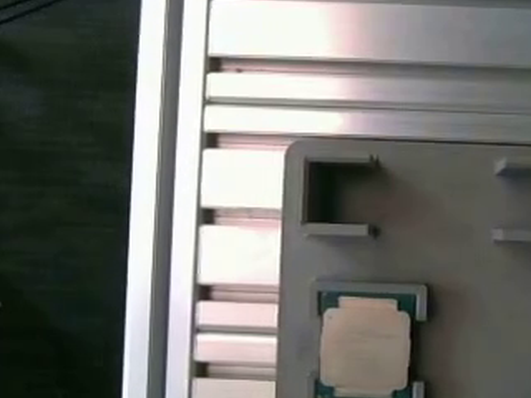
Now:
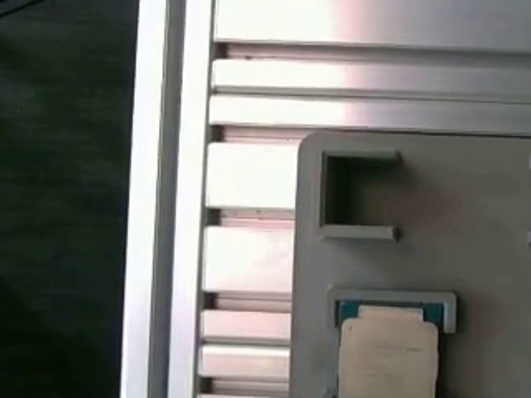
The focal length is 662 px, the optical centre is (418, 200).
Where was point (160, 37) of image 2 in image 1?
[159, 52]
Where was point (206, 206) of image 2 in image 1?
[201, 206]
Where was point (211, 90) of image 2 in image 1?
[206, 100]
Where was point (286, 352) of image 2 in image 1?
[273, 339]
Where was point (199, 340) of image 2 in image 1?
[195, 329]
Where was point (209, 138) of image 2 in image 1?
[204, 145]
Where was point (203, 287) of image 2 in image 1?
[198, 281]
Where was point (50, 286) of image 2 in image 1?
[53, 284]
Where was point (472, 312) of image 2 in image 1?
[441, 302]
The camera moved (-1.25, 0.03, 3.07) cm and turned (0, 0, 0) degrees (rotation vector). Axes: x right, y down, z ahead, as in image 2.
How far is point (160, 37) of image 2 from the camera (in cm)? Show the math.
Same point in image 1: (159, 52)
Lens distortion: small
Without the rotation = (159, 52) rotated by (0, 0, 0) degrees = (159, 52)
Parallax in y = 52 - 37 = 15 px
Pixels from centre = 52 - 200 = -148 px
Depth = (focal length · move down - pixels from centre · move ahead) / parallax = (662 · 0.03 - (-148) · 3.07) / 15 = (19.86 - (-454.36)) / 15 = 474.22 / 15 = 31.6 cm
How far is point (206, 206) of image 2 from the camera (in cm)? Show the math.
Same point in image 1: (201, 206)
Lens distortion: small
Without the rotation = (201, 206) rotated by (0, 0, 0) degrees = (201, 206)
Parallax in x = 201 - 206 = -5 px, too small to triangulate
Estimated depth ≈ 31.5 cm
